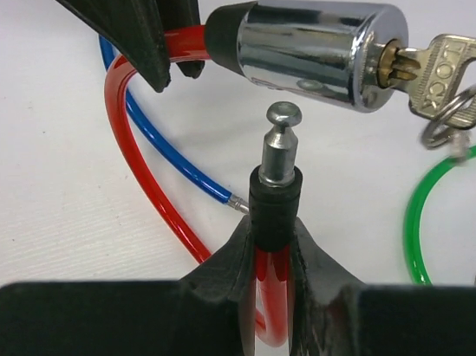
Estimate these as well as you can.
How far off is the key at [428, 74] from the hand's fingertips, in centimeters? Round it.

9

